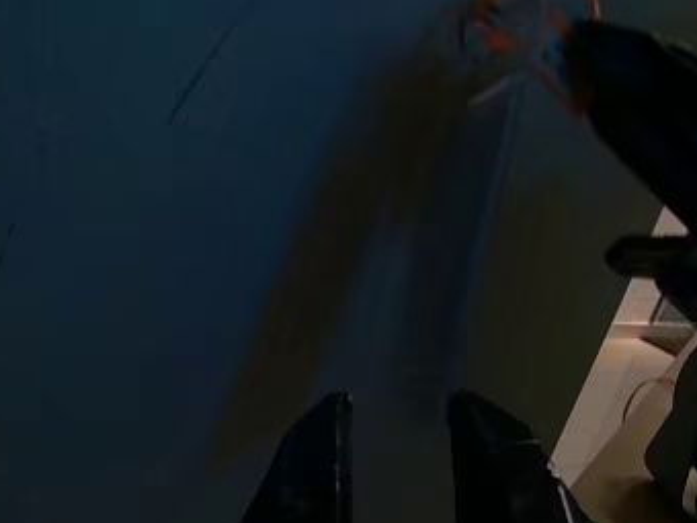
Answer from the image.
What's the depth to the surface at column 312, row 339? 30.3 cm.
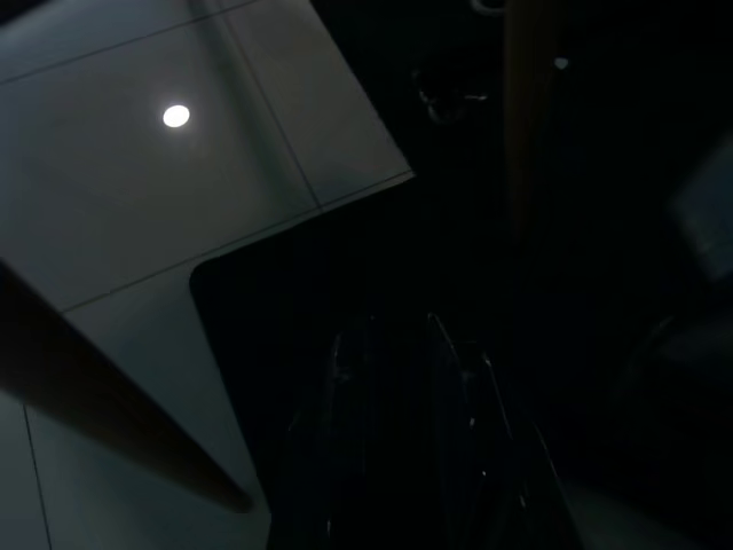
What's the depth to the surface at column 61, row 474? 72.3 cm.
